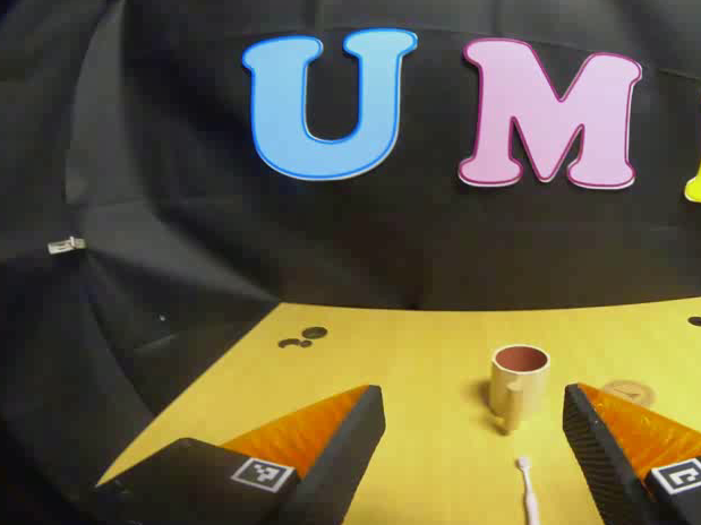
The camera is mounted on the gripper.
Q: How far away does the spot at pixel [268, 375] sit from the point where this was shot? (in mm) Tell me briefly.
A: Depth: 552 mm.
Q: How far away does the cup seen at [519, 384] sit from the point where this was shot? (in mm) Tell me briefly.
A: Depth: 367 mm.
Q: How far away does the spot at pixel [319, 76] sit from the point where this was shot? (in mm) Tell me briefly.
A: Depth: 575 mm.
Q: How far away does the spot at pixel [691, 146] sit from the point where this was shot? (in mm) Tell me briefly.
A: Depth: 446 mm.
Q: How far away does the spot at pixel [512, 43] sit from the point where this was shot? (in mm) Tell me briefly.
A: Depth: 471 mm.
